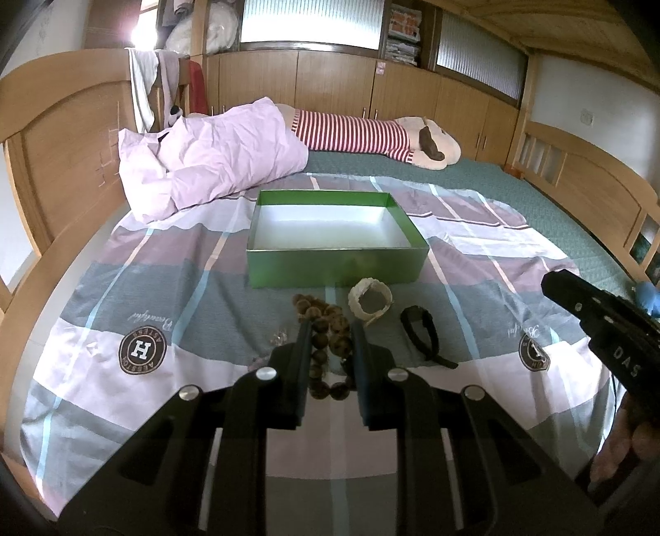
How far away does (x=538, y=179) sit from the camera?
44.02 inches

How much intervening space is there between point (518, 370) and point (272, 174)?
710 mm

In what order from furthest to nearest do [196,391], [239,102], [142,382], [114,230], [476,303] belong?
[239,102] → [114,230] → [476,303] → [142,382] → [196,391]

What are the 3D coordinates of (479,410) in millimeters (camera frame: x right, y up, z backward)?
(41, -41, -51)

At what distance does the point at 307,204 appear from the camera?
51.4 cm

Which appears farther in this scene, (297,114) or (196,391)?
(297,114)

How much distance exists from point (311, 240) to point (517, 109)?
1724 mm

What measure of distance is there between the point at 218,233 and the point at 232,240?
44 millimetres

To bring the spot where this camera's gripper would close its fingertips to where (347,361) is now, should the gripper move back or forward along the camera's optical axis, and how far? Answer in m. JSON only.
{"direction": "back", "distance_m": 0.020}

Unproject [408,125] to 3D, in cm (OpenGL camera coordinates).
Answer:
(35.8, 62.6, -100.5)

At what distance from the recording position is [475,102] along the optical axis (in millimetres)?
1094

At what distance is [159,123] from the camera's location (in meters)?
0.61

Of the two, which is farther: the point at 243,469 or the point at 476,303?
the point at 476,303

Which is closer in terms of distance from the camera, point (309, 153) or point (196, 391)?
point (196, 391)

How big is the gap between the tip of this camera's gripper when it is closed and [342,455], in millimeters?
178

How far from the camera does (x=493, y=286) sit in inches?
15.81

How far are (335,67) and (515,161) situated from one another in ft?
4.25

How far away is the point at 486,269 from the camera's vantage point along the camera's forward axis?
46.2 centimetres

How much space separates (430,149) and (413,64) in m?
0.76

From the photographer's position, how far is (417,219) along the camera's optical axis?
58.7cm

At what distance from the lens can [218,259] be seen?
0.41 m

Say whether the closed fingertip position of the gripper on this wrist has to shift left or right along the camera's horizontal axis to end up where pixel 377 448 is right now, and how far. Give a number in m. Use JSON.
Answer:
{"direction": "right", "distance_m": 0.050}

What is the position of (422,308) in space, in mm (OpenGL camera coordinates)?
(133, -68, -343)

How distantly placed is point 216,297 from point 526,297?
0.57m

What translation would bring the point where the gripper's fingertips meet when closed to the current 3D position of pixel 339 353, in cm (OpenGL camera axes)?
(0.4, -0.7, 2.0)

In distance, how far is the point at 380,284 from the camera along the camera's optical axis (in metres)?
0.37

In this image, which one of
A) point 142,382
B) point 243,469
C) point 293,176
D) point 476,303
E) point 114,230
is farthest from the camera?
point 293,176
